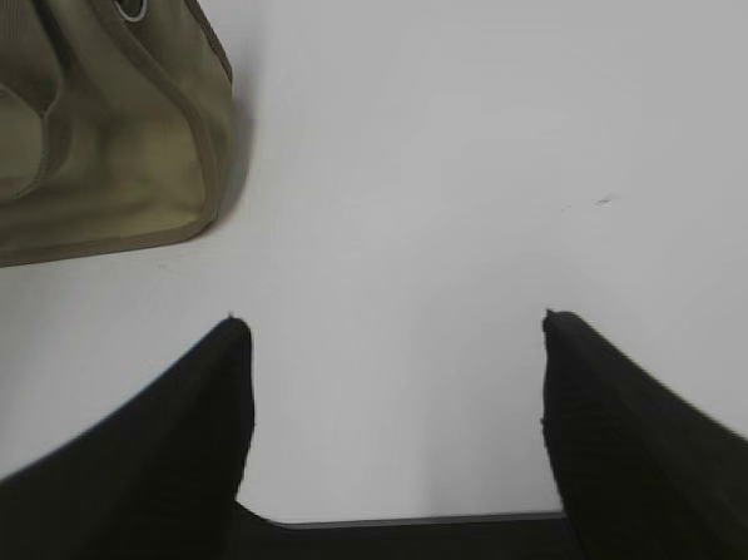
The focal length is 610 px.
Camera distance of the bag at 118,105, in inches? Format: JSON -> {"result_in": 14.1}
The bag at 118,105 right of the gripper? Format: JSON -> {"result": false}
